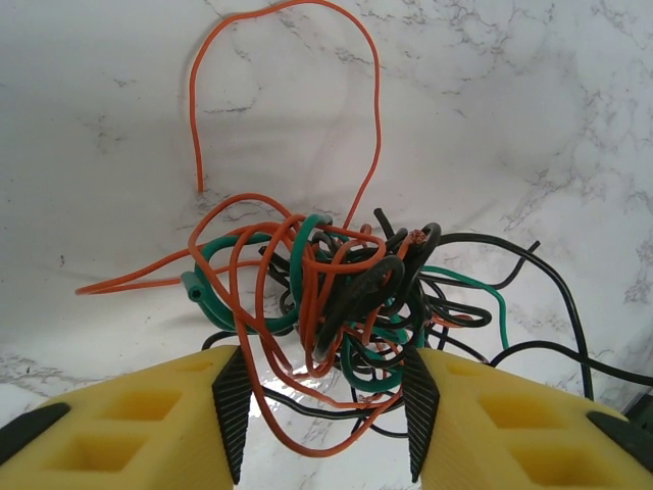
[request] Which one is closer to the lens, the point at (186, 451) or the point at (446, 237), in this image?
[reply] The point at (186, 451)
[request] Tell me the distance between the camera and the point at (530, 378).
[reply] 28.2cm
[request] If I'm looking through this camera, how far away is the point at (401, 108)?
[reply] 20.7cm
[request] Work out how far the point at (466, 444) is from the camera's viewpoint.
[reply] 6.0cm
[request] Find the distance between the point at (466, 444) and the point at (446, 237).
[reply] 17.4cm
